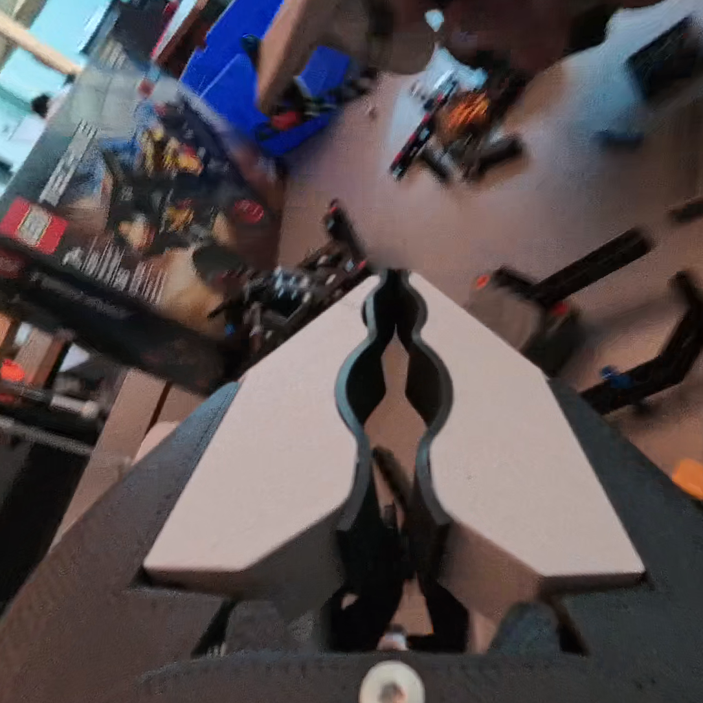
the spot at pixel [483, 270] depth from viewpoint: 26.3cm
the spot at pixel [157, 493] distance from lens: 7.7cm
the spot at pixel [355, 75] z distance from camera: 51.8cm
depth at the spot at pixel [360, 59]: 20.8cm
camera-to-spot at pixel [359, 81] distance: 49.8cm
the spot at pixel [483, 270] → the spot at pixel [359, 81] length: 32.8cm
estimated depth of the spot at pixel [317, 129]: 53.3cm
